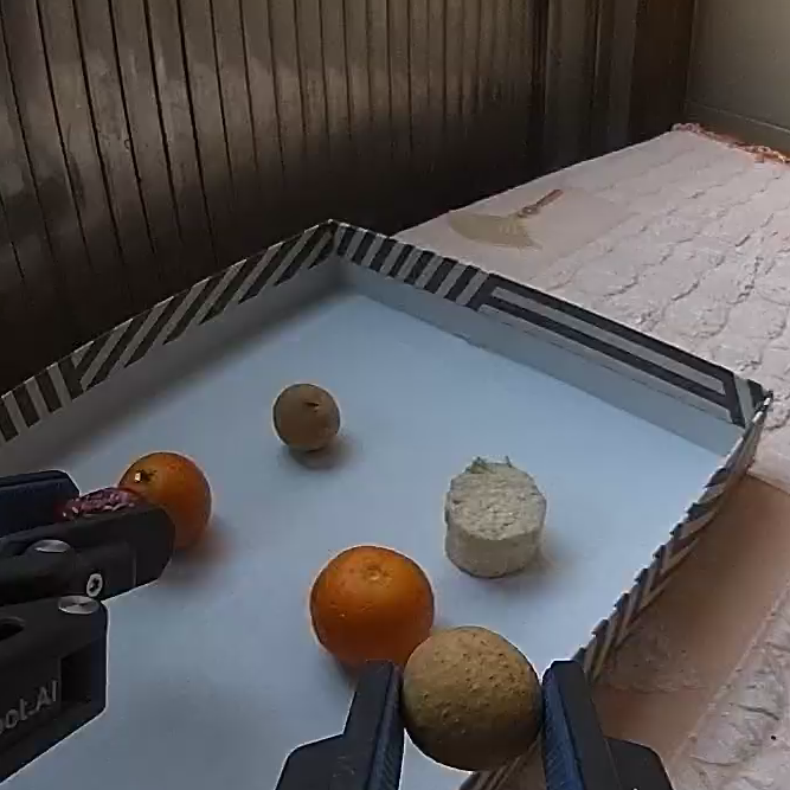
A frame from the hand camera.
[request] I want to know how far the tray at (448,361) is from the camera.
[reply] 30.8 cm
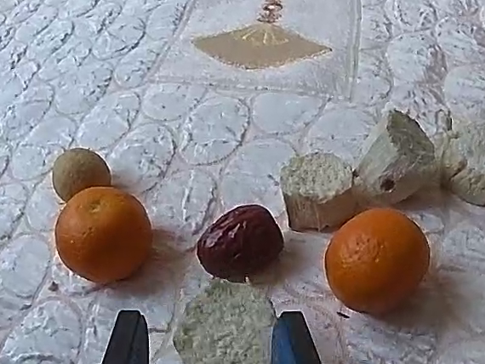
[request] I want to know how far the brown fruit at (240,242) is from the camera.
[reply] 16.8 cm
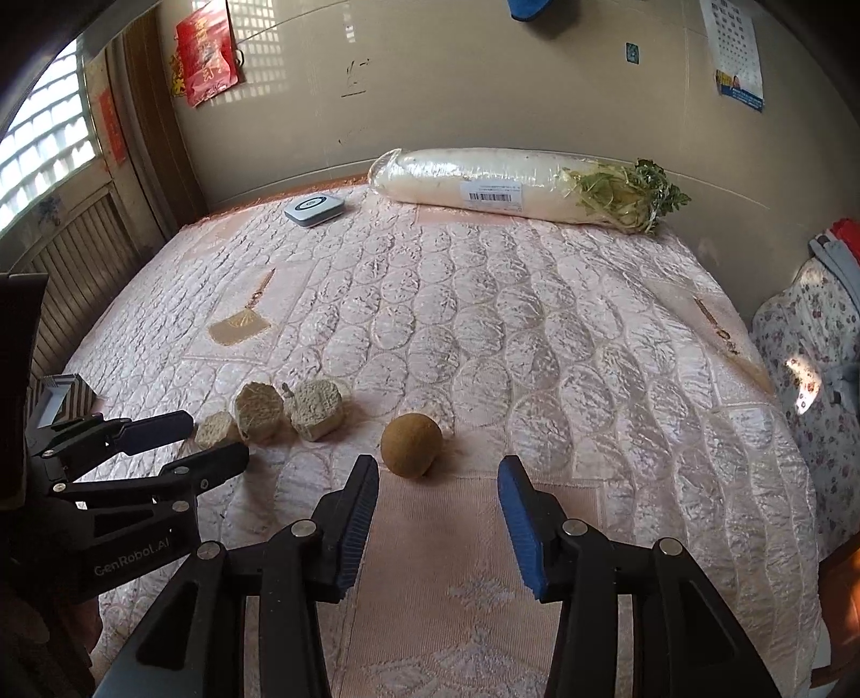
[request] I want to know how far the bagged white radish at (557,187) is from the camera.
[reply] 24.2 cm
